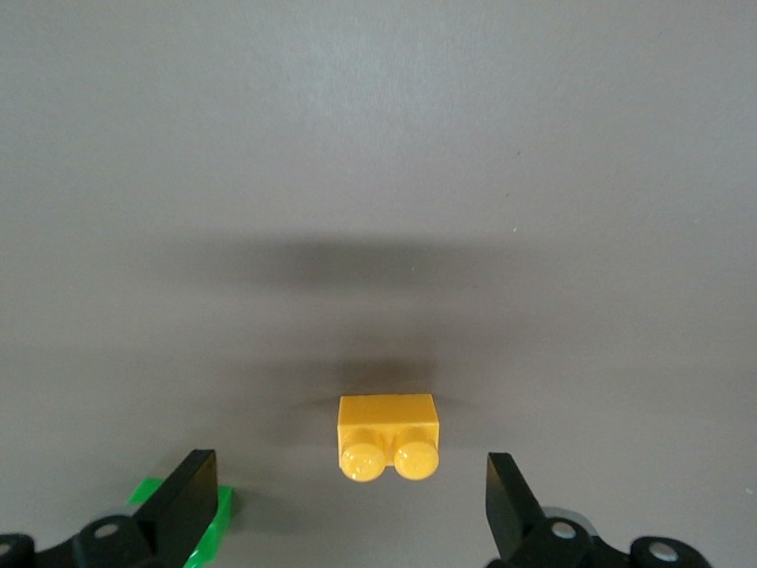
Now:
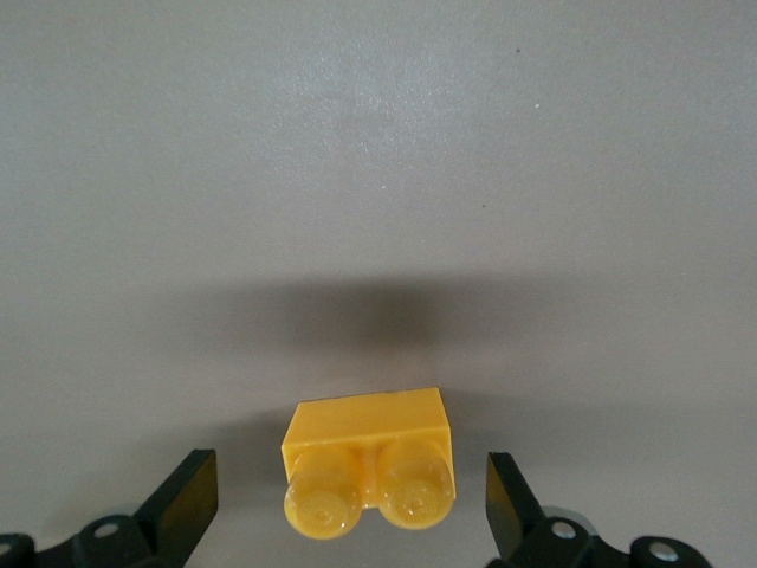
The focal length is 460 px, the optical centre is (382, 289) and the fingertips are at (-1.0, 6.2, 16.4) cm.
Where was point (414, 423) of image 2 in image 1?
[415, 417]
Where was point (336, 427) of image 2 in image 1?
[367, 416]
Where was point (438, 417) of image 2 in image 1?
[431, 415]
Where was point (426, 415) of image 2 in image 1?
[423, 413]
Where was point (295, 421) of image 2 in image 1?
[341, 409]
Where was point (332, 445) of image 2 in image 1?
[366, 428]
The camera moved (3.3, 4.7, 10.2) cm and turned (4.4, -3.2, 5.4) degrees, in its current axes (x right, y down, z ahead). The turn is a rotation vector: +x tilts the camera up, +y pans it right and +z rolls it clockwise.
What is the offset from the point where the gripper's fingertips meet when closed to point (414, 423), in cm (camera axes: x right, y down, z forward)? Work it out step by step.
Same point in image 1: (415, 417)
Lens distortion: small
With the camera's turn undone = (415, 417) rotated by (-4.4, 3.2, -5.4) degrees = (456, 452)
Disparity in x = 456 - 414 = 42 px
Pixels from centre = 456 - 382 = 74 px
Depth = (focal length * move right - pixels from centre * move ahead) / disparity = (460 * 3.3 - 74 * 10.2) / 42 = (1518 - 754.8) / 42 = 763.2 / 42 = 18.2 cm
Right of the camera = (x - centre x) * depth / focal length = (414 - 382) * 18.2 / 460 = 1.3 cm
Down from the camera = (y - centre y) * depth / focal length = (423 - 289) * 18.2 / 460 = 5.3 cm
From the fingertips = (right, down, depth) - fingertips = (1.3, 5.3, 18.2) - (-1.0, 6.2, 16.4) = (2.3, -0.9, 1.8) cm
Between the fingers? no
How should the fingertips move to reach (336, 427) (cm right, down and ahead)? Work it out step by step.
Same point in image 1: (367, 416)
Lens distortion: small
With the camera's turn undone = (367, 416) rotated by (-4.4, 3.2, -5.4) degrees = (407, 455)
Disparity in x = 407 - 336 = 71 px
Pixels from centre = 407 - 382 = 25 px
Depth = (focal length * move right - pixels from centre * move ahead) / disparity = (460 * 3.3 - 25 * 10.2) / 71 = (1518 - 255) / 71 = 1263 / 71 = 17.8 cm
Right of the camera = (x - centre x) * depth / focal length = (336 - 382) * 17.8 / 460 = -1.8 cm
Down from the camera = (y - centre y) * depth / focal length = (427 - 289) * 17.8 / 460 = 5.3 cm
From the fingertips = (right, down, depth) - fingertips = (-1.8, 5.3, 17.8) - (-1.0, 6.2, 16.4) = (-0.8, -0.9, 1.4) cm
Between the fingers? maybe
